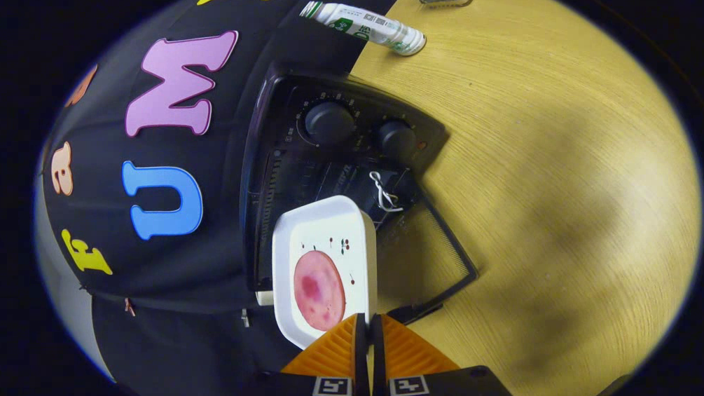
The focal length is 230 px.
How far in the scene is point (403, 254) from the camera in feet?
0.982

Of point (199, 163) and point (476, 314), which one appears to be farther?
point (199, 163)

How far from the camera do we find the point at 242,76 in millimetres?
475

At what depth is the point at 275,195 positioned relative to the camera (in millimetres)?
216

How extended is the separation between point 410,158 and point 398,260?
0.531 ft

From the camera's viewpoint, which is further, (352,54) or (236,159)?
(236,159)

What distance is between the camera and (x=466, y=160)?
230 millimetres

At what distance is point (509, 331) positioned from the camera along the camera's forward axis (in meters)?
0.154

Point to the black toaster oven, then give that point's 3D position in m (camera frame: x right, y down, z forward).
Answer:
[309,165], at (-0.038, -0.034, 0.203)

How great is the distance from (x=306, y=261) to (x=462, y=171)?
20.1cm

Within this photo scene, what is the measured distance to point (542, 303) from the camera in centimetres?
13.4

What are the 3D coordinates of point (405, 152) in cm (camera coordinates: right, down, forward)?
(4.9, -5.0, 20.8)

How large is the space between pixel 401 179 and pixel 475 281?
0.154 meters

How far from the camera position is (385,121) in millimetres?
196

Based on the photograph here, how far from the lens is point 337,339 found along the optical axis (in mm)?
98

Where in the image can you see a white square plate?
[355,231]

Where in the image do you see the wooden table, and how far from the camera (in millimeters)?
(548, 206), 147 millimeters

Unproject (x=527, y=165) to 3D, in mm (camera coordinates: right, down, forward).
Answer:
(161, -40, 167)

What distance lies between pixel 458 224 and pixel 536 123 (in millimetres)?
155

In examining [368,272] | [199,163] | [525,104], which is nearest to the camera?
[368,272]
